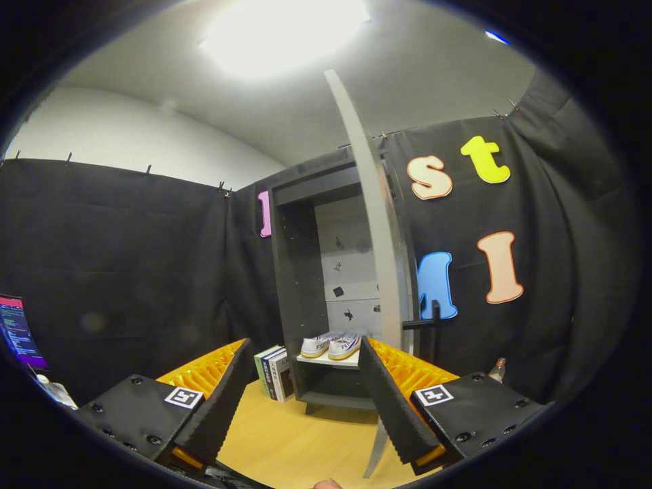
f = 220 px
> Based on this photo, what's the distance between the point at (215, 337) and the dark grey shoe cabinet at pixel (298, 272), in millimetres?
749
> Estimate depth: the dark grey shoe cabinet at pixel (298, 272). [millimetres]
699
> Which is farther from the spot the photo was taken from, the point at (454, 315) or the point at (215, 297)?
point at (215, 297)
